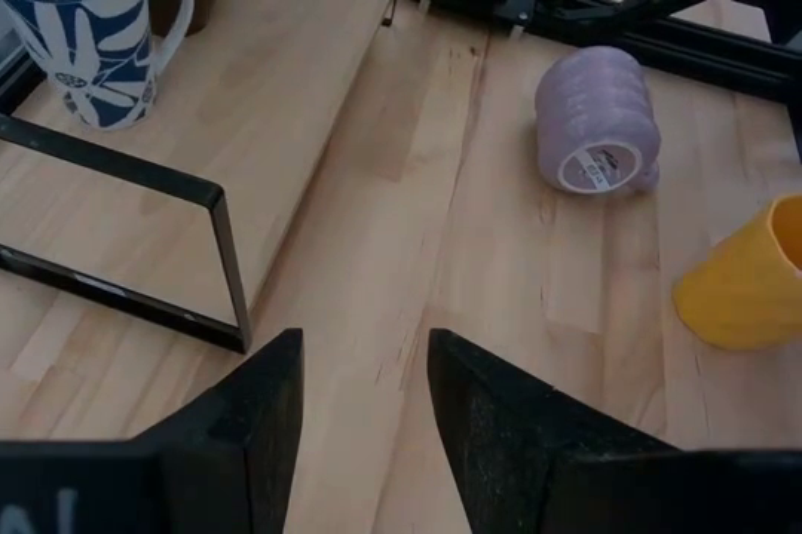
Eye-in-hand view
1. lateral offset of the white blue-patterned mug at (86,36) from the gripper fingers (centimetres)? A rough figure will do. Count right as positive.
-16
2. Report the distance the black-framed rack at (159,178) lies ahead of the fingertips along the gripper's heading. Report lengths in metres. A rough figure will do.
0.08
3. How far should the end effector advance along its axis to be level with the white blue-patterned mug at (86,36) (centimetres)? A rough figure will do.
22
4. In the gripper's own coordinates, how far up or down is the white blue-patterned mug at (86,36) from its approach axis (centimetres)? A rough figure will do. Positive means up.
9
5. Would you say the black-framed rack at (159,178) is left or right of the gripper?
left
